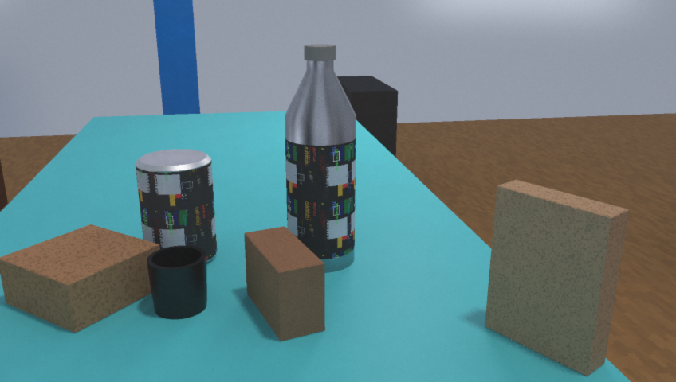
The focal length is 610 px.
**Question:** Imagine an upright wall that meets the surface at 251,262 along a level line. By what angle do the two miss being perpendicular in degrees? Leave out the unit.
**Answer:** 90

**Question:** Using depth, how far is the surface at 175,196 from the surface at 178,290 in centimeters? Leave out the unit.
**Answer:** 11

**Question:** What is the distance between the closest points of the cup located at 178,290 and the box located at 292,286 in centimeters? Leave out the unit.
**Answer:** 4

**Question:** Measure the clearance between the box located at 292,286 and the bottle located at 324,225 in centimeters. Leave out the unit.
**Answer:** 4

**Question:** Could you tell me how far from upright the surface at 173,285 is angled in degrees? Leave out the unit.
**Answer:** 2

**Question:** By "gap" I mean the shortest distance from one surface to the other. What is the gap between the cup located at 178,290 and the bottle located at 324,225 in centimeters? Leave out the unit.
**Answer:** 10

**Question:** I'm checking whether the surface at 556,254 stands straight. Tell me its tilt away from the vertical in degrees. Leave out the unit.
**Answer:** 0

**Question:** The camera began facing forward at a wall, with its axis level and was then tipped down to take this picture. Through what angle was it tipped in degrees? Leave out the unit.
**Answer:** 18

